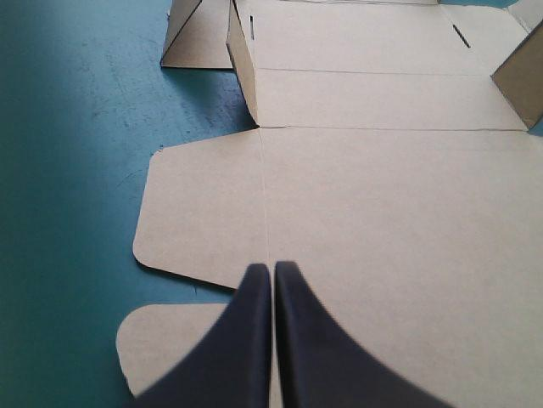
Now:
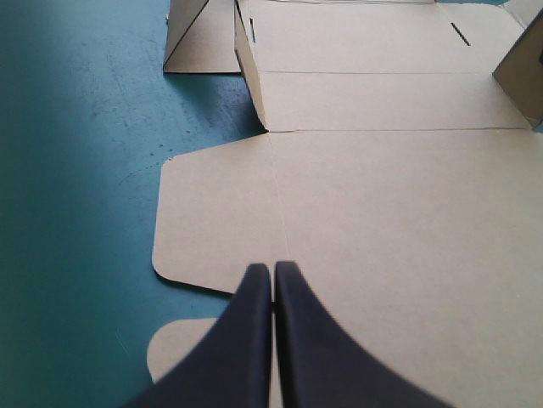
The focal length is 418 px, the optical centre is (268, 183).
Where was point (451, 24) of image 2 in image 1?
[453, 25]
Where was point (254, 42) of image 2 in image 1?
[252, 39]
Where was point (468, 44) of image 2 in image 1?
[468, 46]
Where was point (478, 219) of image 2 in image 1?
[463, 219]
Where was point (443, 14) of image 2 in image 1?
[445, 16]
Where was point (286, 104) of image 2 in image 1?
[280, 103]
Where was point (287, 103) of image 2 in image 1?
[281, 102]
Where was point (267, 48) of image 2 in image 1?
[266, 48]
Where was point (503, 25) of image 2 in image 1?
[505, 27]
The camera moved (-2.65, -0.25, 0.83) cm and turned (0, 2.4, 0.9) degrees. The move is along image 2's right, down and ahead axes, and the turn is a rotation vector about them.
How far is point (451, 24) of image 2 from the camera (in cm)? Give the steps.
Match in image 1: (453, 25)
Lens distortion: small
With the camera's turn undone = (453, 25) rotated by (0, -2.4, -0.9) degrees = (430, 25)
Parallax in x = 430 − 451 = -21 px
Pixels from centre = 430 − 268 = 162 px
Depth = (focal length × move right − pixels from centre × move ahead) / parallax = (418 × (-2.65) − 162 × 0.83) / (-21) = (-1107.7 − 134.46) / (-21) = -1242.16 / (-21) = 59.2 cm
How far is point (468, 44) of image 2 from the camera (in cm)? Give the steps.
Match in image 1: (468, 46)
Lens distortion: small
With the camera's turn undone = (468, 46) rotated by (0, -2.4, -0.9) degrees = (445, 46)
Parallax in x = 445 − 468 = -23 px
Pixels from centre = 445 − 268 = 177 px
Depth = (focal length × move right − pixels from centre × move ahead) / parallax = (418 × (-2.65) − 177 × 0.83) / (-23) = (-1107.7 − 146.91) / (-23) = -1254.61 / (-23) = 54.5 cm
